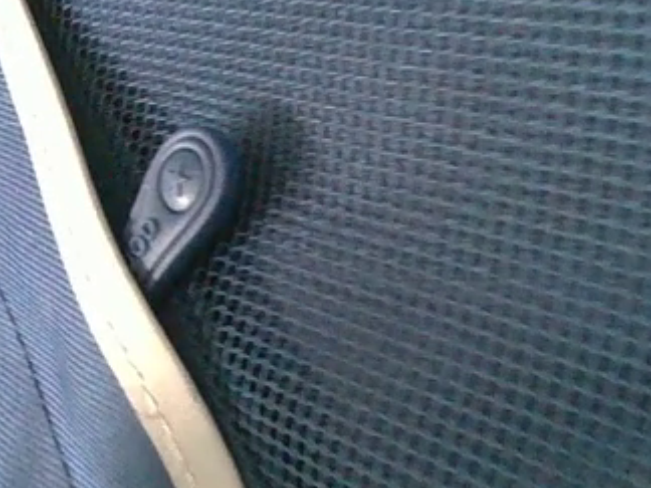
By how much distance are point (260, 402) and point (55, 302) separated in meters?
0.035

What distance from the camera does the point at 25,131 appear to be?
4.54 inches

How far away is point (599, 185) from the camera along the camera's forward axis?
0.257 ft

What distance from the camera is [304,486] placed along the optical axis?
0.093 meters

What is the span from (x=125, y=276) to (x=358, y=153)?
3.5cm

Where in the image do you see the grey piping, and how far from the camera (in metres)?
(141,364), 0.100 metres

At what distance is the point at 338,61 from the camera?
95 millimetres

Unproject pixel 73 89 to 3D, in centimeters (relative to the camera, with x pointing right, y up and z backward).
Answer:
(-3.8, 2.3, -11.8)

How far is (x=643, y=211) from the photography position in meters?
0.076

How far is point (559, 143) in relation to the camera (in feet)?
0.264

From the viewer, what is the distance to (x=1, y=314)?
12.2cm

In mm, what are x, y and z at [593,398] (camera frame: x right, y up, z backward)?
(27, -15, -78)

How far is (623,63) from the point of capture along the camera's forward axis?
0.078 m

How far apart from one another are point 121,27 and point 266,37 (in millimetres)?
26
